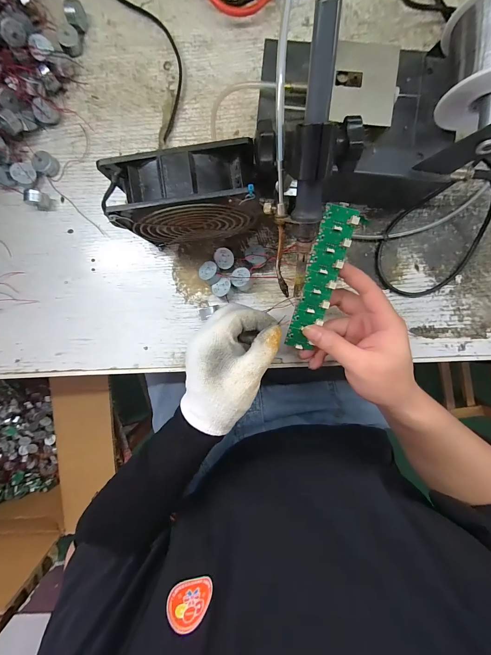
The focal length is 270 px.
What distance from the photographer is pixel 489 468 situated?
0.307 m

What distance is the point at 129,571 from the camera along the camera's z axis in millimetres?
265

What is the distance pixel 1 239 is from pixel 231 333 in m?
0.308

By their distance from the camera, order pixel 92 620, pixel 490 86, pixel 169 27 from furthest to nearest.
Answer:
pixel 169 27, pixel 92 620, pixel 490 86

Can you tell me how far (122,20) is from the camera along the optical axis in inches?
11.52

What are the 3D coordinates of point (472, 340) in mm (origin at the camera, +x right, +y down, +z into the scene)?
(264, 15, 317)

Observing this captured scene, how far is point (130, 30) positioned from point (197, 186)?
0.277 meters

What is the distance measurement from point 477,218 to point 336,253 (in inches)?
7.83

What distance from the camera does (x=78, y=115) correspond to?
11.83 inches

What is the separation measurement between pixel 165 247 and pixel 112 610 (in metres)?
0.344

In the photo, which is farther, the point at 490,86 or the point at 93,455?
the point at 93,455

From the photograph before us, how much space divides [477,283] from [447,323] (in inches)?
2.26

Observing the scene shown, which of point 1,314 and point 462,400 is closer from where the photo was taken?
point 1,314

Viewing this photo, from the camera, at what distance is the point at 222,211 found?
0.221m

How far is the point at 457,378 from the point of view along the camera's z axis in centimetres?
90.0

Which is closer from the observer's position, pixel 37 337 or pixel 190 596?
pixel 190 596

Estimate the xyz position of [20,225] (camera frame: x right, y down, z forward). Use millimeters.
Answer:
(-270, -123, 310)

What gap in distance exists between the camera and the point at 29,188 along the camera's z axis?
290 millimetres

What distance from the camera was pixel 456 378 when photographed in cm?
90.0

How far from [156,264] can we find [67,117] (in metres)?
0.200

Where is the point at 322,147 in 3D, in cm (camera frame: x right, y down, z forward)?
(4.7, -11.2, 16.1)

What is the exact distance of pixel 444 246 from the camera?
31.1cm

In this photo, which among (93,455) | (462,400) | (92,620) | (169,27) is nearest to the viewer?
(92,620)
